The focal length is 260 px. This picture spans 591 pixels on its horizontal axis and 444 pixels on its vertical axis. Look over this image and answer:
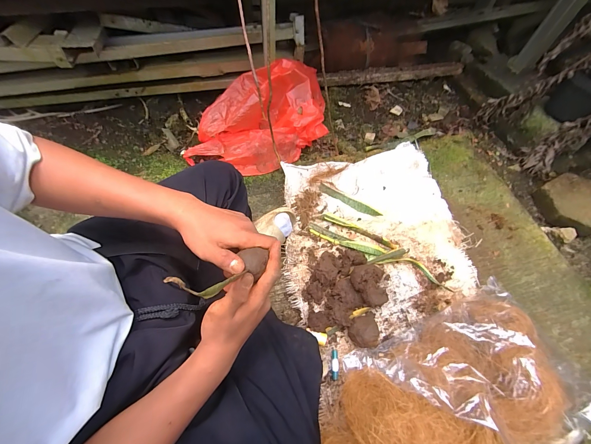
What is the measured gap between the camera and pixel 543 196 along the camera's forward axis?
86.4cm

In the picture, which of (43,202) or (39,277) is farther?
(43,202)

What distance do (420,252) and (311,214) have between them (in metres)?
0.330

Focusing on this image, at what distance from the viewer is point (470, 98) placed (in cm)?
116.9

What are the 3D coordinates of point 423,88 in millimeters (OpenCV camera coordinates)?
(599, -624, 1220)

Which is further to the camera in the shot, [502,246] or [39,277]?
[502,246]

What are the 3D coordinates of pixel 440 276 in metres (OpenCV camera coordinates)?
(0.391, 0.147, 0.703)

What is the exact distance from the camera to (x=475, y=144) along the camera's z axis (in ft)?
3.340

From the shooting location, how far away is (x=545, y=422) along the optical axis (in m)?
0.455

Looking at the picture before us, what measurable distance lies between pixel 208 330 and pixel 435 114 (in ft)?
3.967

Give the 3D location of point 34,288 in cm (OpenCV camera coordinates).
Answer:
(-24.4, 6.2, 24.4)

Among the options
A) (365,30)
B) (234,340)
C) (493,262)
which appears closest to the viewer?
(234,340)

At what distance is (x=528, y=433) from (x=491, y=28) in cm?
163.7

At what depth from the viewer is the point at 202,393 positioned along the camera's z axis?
1.012ft

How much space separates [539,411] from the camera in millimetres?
457

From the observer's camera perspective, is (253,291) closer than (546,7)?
Yes

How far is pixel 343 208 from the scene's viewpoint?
2.664ft

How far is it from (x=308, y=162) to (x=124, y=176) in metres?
0.626

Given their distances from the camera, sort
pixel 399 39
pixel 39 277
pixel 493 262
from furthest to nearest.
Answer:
pixel 399 39 > pixel 493 262 > pixel 39 277

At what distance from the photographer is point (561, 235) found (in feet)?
2.661

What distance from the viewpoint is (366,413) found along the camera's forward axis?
1.510 ft

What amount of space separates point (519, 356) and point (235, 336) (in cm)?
54.8

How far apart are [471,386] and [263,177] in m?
0.728
